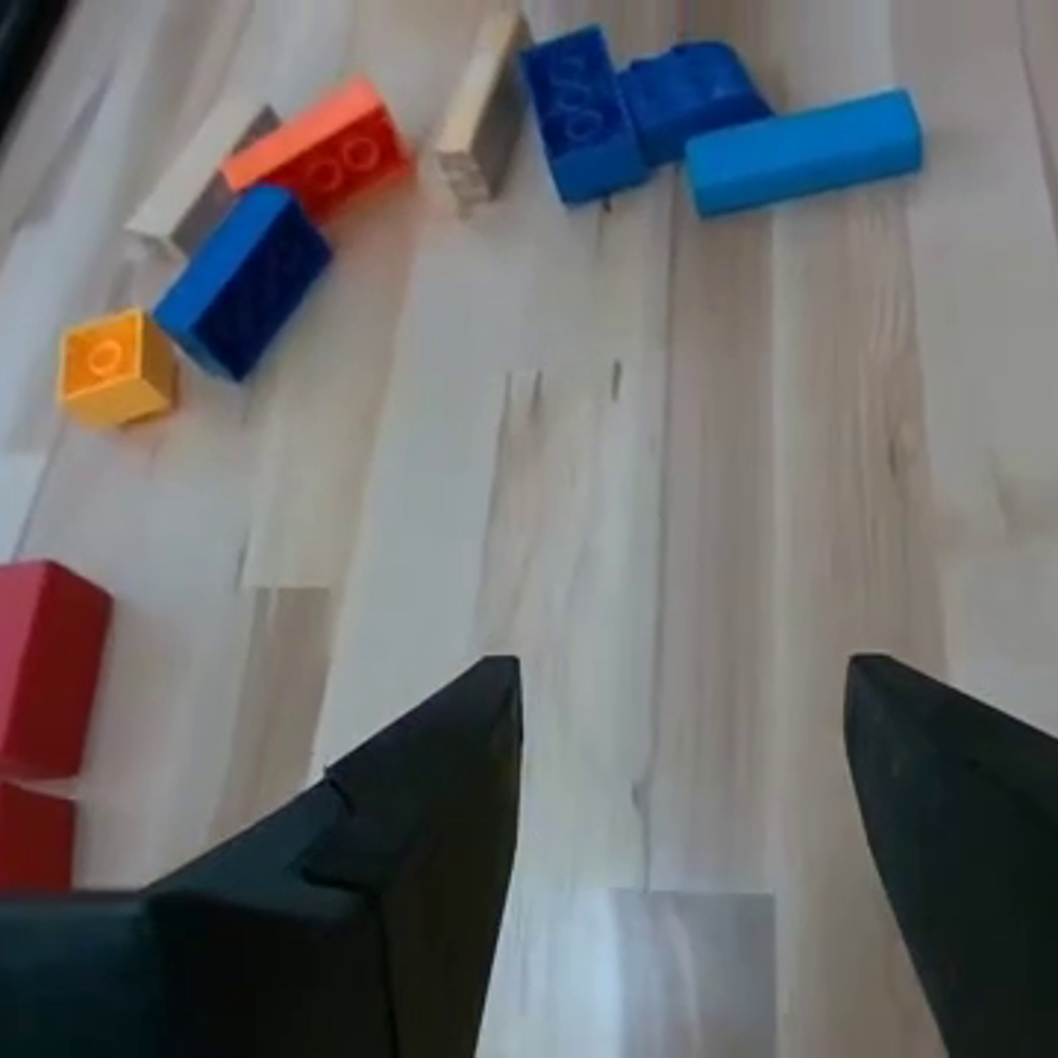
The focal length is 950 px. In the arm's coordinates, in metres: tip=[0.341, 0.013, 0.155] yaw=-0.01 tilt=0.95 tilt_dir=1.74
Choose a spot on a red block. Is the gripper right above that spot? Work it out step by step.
Red block: at (19, 662)
Going straight down, the gripper lands at: (780, 938)
Offset right in the image ~ -0.208 m
Offset up in the image ~ 0.077 m
Image right, in the arm's axes = (cos(yaw), sin(yaw)) = (cos(-0.01), sin(-0.01)) = (1.000, -0.010)
Image up, in the arm's axes = (-sin(yaw), cos(yaw)) = (0.010, 1.000)
Move = offset right * image right + offset up * image up = -0.208 * (1.000, -0.010) + 0.077 * (0.010, 1.000) = (-0.207, 0.079) m
New position = tip + move = (0.341, 0.013) + (-0.207, 0.079) = (0.134, 0.092) m
Length of the move = sqrt((-0.207)**2 + 0.079**2) = 0.222 m
Lined up (within 0.02 m)? 0.222 >= 0.02, so no
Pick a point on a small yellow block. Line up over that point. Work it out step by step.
Small yellow block: at (116, 365)
Going straight down, the gripper lands at: (780, 938)
Offset right in the image ~ -0.208 m
Offset up in the image ~ 0.190 m
Image right, in the arm's axes = (cos(yaw), sin(yaw)) = (cos(-0.01), sin(-0.01)) = (1.000, -0.010)
Image up, in the arm's axes = (-sin(yaw), cos(yaw)) = (0.010, 1.000)
Move = offset right * image right + offset up * image up = -0.208 * (1.000, -0.010) + 0.190 * (0.010, 1.000) = (-0.206, 0.192) m
New position = tip + move = (0.341, 0.013) + (-0.206, 0.192) = (0.135, 0.205) m
Length of the move = sqrt((-0.206)**2 + 0.192**2) = 0.282 m
Lined up already (within 0.02 m)? 0.282 >= 0.02, so no
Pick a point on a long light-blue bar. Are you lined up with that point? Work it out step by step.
Long light-blue bar: at (803, 154)
Going straight down, the gripper lands at: (780, 938)
Offset right in the image ~ 0.037 m
Offset up in the image ~ 0.235 m
Image right, in the arm's axes = (cos(yaw), sin(yaw)) = (cos(-0.01), sin(-0.01)) = (1.000, -0.010)
Image up, in the arm's axes = (-sin(yaw), cos(yaw)) = (0.010, 1.000)
Move = offset right * image right + offset up * image up = 0.037 * (1.000, -0.010) + 0.235 * (0.010, 1.000) = (0.039, 0.235) m
New position = tip + move = (0.341, 0.013) + (0.039, 0.235) = (0.380, 0.248) m
Length of the move = sqrt(0.039**2 + 0.235**2) = 0.238 m
Lined up (within 0.02 m)? 0.238 >= 0.02, so no
